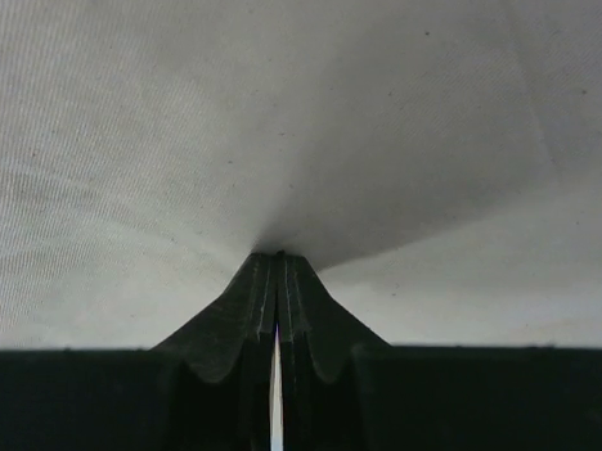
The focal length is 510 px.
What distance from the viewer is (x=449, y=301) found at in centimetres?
15.7

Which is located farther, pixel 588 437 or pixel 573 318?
pixel 573 318

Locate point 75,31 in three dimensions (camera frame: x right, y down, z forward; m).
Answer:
(-0.043, -0.037, 0.093)

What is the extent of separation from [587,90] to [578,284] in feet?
0.223

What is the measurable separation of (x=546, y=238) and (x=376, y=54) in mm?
71

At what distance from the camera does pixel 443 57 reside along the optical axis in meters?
0.094

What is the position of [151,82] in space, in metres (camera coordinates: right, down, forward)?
(-0.031, -0.029, 0.100)

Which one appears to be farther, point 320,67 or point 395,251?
point 395,251

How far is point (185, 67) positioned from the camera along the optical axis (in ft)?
0.321

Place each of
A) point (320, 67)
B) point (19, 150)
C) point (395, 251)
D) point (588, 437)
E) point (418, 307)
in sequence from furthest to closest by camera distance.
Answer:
point (418, 307)
point (395, 251)
point (19, 150)
point (320, 67)
point (588, 437)

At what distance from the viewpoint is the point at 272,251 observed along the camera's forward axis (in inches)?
5.67

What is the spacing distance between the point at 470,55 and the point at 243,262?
81mm

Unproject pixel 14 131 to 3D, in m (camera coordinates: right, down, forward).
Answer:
(-0.067, -0.022, 0.114)

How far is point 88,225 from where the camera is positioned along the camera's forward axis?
13.7 cm

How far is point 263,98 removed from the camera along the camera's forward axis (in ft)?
0.340

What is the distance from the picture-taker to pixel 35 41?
0.096 meters

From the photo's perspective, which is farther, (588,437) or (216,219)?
(216,219)

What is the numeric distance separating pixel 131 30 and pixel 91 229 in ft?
0.216

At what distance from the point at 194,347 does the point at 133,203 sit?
0.062 meters

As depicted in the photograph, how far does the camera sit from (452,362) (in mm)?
33

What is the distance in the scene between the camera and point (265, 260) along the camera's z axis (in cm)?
13.7

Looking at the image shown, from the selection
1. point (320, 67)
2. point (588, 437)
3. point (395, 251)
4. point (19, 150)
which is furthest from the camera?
point (395, 251)
